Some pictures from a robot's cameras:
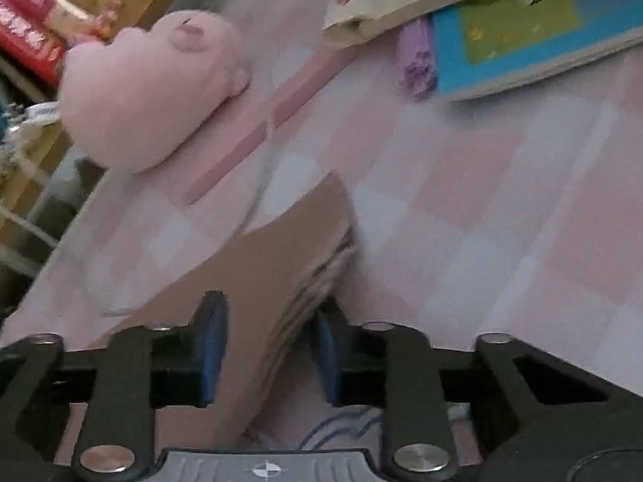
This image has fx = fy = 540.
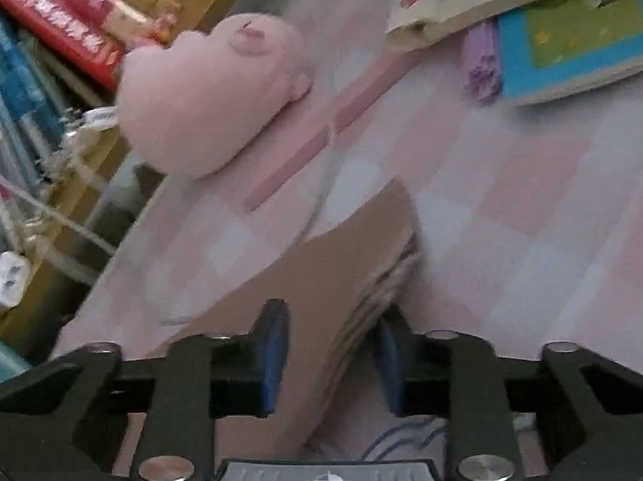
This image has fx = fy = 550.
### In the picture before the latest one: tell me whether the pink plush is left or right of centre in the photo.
left

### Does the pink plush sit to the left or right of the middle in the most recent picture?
left

